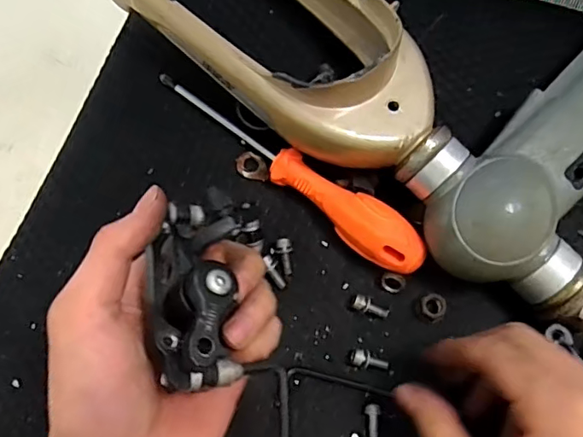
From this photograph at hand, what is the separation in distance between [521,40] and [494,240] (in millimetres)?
172

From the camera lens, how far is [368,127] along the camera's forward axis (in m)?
0.297

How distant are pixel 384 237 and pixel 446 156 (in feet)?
0.187

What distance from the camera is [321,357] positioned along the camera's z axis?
1.038 feet

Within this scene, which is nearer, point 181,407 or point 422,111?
point 181,407

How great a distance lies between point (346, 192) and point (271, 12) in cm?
14.6

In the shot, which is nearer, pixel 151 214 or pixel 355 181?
pixel 151 214

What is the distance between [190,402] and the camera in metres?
0.237

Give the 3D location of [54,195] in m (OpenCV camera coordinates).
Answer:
(-0.153, -0.015, 0.345)

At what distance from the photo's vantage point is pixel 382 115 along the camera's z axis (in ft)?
0.985

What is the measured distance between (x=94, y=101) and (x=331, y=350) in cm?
23.0

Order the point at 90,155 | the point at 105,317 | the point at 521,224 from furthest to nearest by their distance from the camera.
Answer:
the point at 90,155, the point at 521,224, the point at 105,317

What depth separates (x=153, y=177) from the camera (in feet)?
1.119

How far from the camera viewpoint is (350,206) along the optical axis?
315mm

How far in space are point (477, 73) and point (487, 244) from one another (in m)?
0.143

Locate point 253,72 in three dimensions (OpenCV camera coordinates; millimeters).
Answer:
(-22, -83, 304)

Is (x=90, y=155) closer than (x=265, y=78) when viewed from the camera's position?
No

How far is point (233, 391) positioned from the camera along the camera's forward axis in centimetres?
25.4

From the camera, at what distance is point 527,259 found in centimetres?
28.7

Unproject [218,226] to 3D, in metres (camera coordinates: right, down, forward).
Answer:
(-0.034, 0.004, 0.245)

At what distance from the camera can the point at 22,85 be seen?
2.895ft

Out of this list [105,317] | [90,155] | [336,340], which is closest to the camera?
[105,317]

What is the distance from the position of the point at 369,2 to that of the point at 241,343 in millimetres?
212
